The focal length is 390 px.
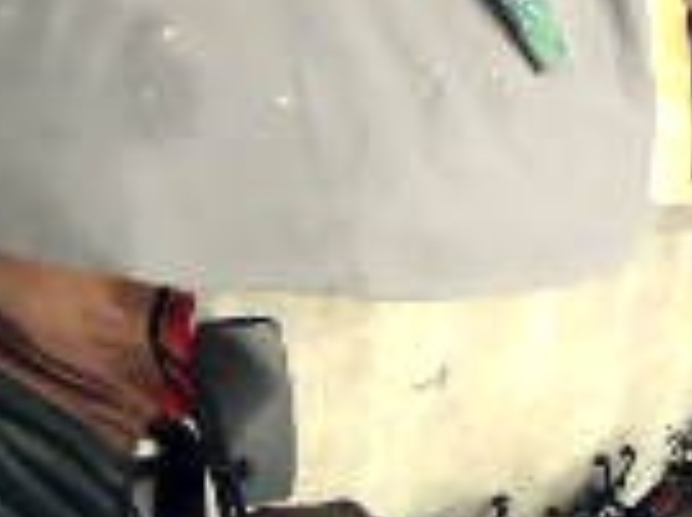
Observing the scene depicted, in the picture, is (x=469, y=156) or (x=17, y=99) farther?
(x=469, y=156)

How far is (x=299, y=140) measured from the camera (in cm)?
21.0

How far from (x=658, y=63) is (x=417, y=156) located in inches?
16.66

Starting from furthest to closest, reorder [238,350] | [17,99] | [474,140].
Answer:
1. [238,350]
2. [474,140]
3. [17,99]

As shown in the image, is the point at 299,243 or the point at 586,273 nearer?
the point at 299,243

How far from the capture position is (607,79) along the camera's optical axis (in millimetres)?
292

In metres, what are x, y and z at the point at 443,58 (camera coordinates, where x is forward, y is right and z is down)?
(0.228, 0.065, -0.124)

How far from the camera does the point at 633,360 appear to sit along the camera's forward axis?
169.1 cm

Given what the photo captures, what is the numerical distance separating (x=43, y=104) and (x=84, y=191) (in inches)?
1.95

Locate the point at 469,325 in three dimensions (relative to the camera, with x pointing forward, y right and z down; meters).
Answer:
(1.230, 0.362, 0.215)

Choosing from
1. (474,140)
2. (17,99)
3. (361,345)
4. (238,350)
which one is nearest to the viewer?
(17,99)

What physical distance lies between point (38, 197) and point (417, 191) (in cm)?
21.4

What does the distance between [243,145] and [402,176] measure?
3.84 inches

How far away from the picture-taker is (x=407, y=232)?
251 millimetres

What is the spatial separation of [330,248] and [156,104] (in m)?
0.124

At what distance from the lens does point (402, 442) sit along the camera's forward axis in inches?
50.54

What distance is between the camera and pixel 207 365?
0.376 meters

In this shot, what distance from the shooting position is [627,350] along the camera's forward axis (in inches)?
64.75

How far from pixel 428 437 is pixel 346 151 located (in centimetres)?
130.4

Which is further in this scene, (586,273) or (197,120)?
(586,273)

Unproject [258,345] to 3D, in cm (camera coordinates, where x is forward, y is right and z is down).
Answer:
(38.4, -7.9, 8.4)

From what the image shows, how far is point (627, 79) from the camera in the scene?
303 mm

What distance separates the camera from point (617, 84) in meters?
0.299
